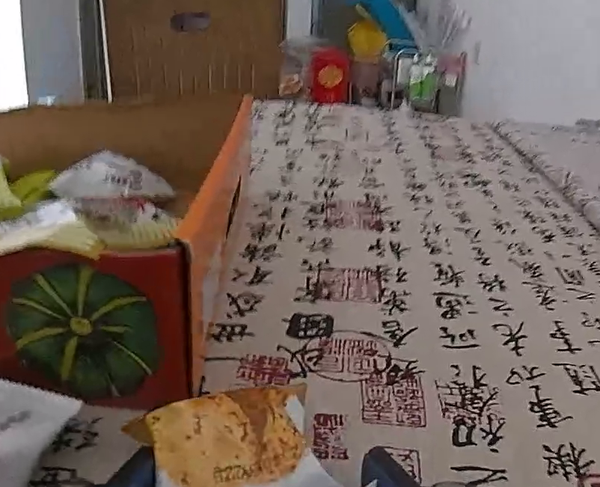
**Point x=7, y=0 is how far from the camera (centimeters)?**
Around 231.3 centimeters.

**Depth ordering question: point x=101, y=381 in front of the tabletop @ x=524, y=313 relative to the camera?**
Yep.

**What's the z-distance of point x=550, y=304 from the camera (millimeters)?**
Around 285 millimeters.

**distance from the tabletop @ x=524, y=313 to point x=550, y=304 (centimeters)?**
About 2.4 centimeters, straight-line.

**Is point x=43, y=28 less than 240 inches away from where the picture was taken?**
Yep.

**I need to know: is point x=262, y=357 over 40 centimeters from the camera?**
Nope.

